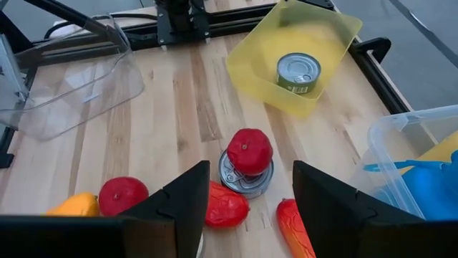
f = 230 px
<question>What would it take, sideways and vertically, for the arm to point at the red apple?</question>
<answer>Jog 16.3 cm left and 14.0 cm down.</answer>
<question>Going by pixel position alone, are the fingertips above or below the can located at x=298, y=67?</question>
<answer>In the picture, the fingertips are below the can located at x=298, y=67.</answer>
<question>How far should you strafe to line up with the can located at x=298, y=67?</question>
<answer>12.5 cm right, roughly.</answer>
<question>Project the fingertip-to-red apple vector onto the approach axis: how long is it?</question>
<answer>18.3 cm or so.</answer>
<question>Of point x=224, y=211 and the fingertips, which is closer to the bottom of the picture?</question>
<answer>Point x=224, y=211 is nearer the bottom of the picture than the fingertips.</answer>
